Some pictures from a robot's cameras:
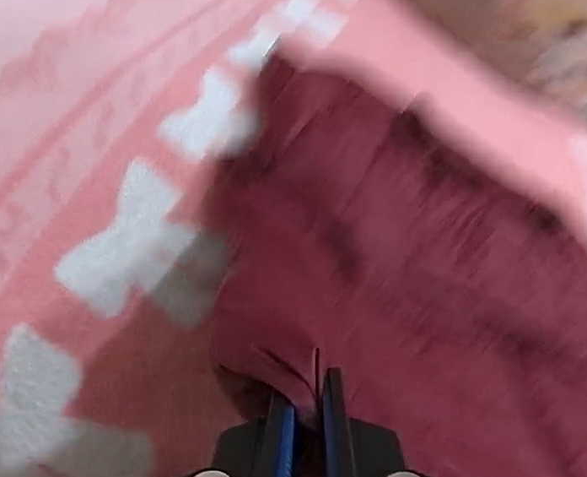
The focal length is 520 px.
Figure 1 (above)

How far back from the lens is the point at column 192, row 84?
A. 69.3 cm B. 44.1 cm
B
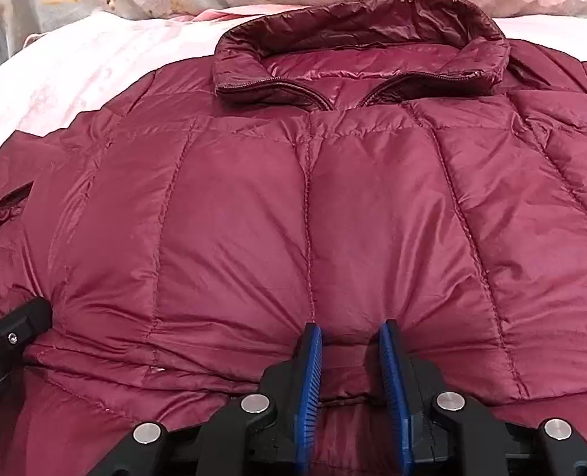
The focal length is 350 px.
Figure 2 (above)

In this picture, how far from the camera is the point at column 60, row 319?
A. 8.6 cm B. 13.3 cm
B
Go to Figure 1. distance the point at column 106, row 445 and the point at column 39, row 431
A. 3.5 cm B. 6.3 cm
A
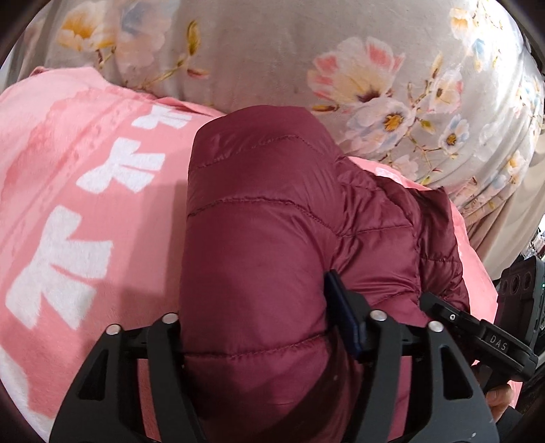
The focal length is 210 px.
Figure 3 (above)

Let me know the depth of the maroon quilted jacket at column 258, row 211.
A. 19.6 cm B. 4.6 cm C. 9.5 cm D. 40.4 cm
C
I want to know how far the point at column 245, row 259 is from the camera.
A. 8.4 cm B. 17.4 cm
A
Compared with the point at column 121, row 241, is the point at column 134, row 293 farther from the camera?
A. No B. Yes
A
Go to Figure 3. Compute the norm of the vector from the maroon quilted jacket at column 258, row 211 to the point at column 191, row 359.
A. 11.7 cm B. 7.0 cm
B
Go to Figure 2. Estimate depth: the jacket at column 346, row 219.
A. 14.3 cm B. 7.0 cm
A
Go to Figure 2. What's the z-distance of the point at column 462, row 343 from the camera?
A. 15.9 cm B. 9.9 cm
B
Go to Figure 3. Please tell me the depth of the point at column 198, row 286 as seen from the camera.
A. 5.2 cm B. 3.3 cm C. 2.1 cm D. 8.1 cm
D
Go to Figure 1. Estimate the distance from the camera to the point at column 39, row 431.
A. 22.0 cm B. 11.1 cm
A
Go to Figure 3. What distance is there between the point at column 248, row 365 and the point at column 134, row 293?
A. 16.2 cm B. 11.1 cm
B
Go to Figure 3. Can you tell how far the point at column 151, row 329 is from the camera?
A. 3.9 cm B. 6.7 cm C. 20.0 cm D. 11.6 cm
B
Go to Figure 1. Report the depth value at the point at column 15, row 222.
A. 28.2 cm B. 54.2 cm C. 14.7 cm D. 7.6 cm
A
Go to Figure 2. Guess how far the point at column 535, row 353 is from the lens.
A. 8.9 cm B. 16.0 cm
A
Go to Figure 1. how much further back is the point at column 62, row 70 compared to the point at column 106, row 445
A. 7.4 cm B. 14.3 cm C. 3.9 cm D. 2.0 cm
B
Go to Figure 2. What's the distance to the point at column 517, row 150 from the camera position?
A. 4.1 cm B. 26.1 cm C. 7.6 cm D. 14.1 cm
D
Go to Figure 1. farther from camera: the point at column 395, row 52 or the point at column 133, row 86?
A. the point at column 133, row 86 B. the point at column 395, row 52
B
